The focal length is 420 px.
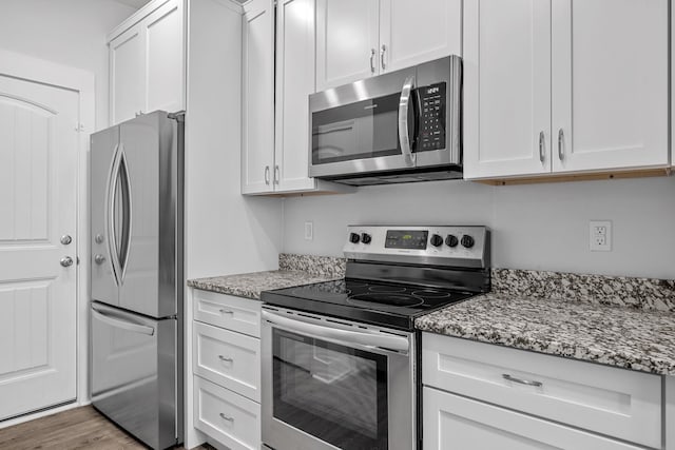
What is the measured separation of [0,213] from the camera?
7.95 feet

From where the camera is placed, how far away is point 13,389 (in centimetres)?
247

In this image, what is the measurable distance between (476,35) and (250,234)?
5.30 ft

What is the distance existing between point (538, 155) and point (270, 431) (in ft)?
5.08

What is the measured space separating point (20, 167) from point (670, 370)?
10.3 ft

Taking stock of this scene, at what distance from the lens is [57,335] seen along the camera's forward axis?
2.65 meters

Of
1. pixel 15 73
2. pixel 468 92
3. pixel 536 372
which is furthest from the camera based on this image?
pixel 15 73

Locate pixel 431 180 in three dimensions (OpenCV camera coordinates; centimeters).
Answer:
(46, -22, 204)

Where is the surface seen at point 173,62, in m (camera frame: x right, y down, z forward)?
(-0.91, -0.90, 2.30)

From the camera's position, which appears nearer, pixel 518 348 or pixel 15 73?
pixel 518 348

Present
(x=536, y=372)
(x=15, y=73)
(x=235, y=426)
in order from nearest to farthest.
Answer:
1. (x=536, y=372)
2. (x=235, y=426)
3. (x=15, y=73)

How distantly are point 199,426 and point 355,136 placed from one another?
169 centimetres

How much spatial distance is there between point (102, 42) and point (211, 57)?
1101 mm

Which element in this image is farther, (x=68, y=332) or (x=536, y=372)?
(x=68, y=332)

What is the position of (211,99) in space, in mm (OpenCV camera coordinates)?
(-701, -698, 2312)

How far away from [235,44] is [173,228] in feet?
3.71

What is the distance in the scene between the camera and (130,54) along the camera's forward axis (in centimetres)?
267

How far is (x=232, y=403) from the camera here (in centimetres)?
203

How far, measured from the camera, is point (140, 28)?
2.55 m

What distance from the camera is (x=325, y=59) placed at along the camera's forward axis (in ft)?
6.75

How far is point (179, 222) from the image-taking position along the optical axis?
218 cm

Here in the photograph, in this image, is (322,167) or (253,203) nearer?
(322,167)

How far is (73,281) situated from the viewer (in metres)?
2.71
